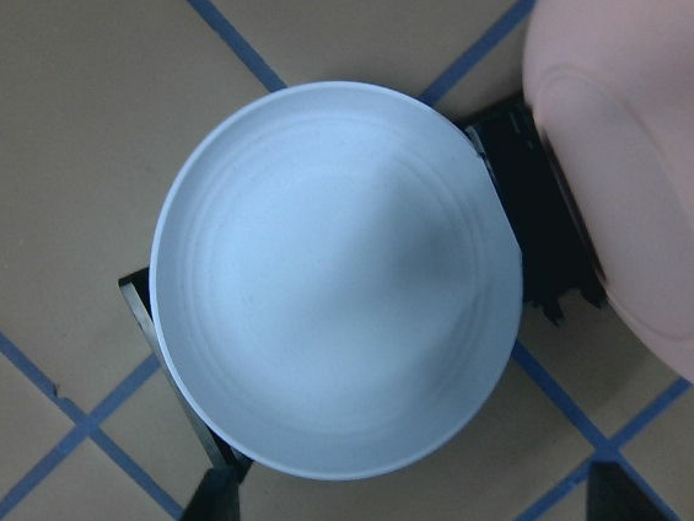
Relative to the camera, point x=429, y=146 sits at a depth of 294 millimetres.
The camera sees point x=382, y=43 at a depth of 306 millimetres.
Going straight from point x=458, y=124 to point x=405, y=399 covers 152 millimetres.
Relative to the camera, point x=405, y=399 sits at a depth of 311 millimetres.
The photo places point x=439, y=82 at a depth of 308 millimetres.
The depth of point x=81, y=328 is 331 millimetres.
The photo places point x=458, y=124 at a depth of 306 millimetres.
